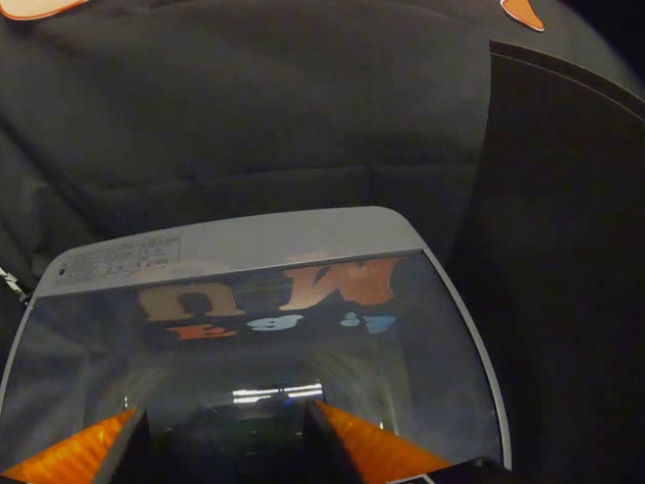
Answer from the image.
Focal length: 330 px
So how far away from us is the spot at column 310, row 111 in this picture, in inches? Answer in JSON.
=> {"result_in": 20.0}
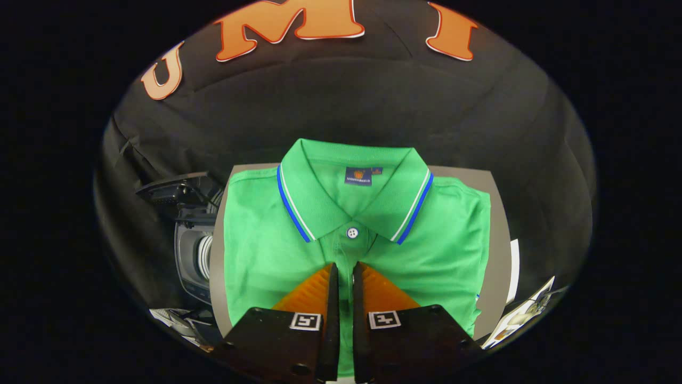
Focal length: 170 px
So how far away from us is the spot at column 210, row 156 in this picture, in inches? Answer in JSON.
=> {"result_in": 21.4}
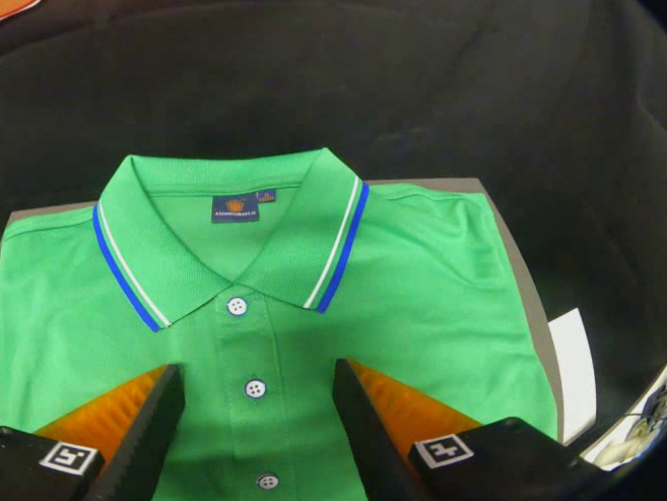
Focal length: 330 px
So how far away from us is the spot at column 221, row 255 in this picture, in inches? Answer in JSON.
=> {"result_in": 7.3}
